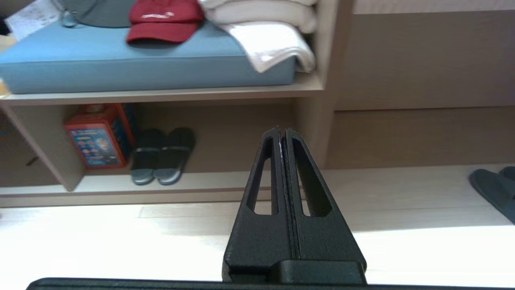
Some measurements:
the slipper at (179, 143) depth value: 99 centimetres
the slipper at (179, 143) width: 10 centimetres
